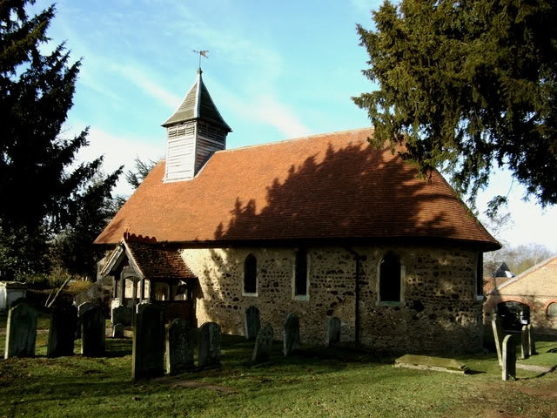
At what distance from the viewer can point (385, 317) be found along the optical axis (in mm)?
15562

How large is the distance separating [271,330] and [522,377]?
19.7 ft

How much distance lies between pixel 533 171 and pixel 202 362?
841cm

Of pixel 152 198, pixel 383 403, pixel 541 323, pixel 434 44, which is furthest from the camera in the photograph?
pixel 541 323

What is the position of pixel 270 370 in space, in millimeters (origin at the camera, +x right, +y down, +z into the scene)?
(-181, 3537, 10625)

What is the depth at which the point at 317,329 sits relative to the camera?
16406 mm

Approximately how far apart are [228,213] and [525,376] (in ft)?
39.4

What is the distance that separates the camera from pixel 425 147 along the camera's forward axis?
11617mm

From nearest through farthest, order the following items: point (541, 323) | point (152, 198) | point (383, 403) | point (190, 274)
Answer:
point (383, 403) → point (190, 274) → point (152, 198) → point (541, 323)

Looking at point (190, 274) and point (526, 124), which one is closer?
point (526, 124)

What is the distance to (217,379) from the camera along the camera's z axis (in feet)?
30.9

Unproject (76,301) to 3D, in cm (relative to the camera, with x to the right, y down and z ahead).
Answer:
(-875, 401, 2097)

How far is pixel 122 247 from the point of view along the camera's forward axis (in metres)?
17.8

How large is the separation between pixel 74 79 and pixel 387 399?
12927 mm

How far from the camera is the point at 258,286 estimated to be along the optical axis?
1788 centimetres

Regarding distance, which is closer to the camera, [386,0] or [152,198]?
[386,0]

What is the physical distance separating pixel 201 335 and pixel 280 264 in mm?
7252

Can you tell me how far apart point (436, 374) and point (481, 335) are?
221 inches

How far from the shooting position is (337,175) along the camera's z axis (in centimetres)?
1877

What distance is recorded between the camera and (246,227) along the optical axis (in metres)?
18.3

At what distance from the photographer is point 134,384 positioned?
872 centimetres

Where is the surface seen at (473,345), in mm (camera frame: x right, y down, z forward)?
(6232, 4344, 15469)
